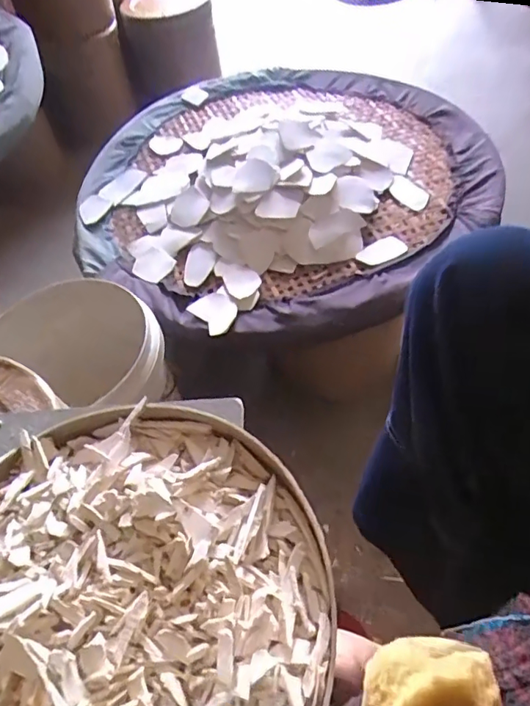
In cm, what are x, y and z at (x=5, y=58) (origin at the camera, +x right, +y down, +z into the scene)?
(-49.7, -56.4, 96.3)

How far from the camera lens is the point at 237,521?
366 mm

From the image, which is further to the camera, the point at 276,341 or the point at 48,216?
the point at 48,216

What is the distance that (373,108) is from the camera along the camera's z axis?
1060mm

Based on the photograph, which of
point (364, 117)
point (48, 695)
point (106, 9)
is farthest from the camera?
point (106, 9)

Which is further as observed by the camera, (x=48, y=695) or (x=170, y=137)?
(x=170, y=137)

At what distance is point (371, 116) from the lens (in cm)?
106.4

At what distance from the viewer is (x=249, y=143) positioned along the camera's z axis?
3.232 ft

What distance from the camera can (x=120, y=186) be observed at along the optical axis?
110.5 centimetres

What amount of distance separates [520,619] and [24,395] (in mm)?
459

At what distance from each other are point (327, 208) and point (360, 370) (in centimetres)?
29.8

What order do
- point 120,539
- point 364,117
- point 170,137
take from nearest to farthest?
1. point 120,539
2. point 364,117
3. point 170,137

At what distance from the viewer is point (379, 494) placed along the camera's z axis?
1.470 feet

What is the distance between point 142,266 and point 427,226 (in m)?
0.524

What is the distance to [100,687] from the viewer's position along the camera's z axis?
0.317 metres

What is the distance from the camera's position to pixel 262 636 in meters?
0.326

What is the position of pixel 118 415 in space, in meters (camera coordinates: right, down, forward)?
(-0.124, 0.053, 0.427)

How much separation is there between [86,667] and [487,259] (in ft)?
1.218

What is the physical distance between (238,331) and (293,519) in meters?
0.481

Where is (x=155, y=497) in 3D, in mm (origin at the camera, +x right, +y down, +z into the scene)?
(-79, 104, 364)

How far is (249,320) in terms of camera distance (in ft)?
2.748

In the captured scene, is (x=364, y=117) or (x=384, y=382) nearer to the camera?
(x=384, y=382)

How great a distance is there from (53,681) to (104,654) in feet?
0.104
